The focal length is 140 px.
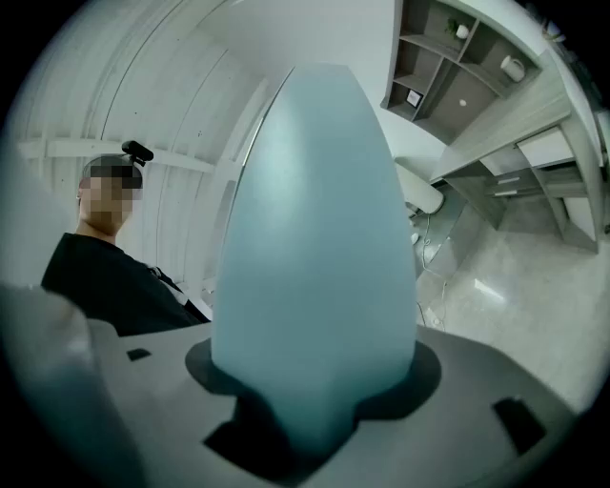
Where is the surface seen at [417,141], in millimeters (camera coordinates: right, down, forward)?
(1043, -942, 969)

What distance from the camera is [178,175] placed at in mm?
1260

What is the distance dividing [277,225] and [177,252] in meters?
2.572

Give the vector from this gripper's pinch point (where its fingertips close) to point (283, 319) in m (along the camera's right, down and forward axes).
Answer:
(-0.002, -0.021, -0.050)

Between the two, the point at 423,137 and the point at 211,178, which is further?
the point at 211,178

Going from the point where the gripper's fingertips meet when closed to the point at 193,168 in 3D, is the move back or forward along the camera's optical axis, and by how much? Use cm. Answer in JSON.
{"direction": "forward", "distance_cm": 106.6}

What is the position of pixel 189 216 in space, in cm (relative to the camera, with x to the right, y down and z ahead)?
(-164.3, -36.6, 169.4)

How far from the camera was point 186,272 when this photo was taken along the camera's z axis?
204.1 centimetres

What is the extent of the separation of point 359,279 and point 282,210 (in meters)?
0.049

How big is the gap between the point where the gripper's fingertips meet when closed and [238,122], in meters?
2.037

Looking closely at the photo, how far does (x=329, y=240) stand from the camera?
0.065 meters

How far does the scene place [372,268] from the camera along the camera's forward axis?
0.063 metres

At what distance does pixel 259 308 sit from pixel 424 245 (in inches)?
68.86

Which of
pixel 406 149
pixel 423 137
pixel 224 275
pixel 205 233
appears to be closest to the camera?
pixel 224 275

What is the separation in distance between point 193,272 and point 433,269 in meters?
3.111

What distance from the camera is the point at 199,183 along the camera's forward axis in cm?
156.8

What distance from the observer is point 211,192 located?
62.18 inches

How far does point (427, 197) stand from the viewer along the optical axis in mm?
1332

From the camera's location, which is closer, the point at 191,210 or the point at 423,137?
the point at 423,137

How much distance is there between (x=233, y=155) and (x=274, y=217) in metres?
2.323

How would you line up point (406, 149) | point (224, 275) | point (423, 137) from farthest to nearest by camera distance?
1. point (406, 149)
2. point (423, 137)
3. point (224, 275)

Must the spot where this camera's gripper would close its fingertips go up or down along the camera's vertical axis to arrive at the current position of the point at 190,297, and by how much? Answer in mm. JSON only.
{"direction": "down", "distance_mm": 974}

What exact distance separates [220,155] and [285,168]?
1.986 metres

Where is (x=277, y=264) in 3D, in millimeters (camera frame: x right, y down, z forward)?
(-12, 9, 61)

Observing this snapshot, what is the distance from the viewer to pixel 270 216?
6.7 centimetres

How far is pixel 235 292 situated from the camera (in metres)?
0.057

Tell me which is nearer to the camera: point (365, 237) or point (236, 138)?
point (365, 237)
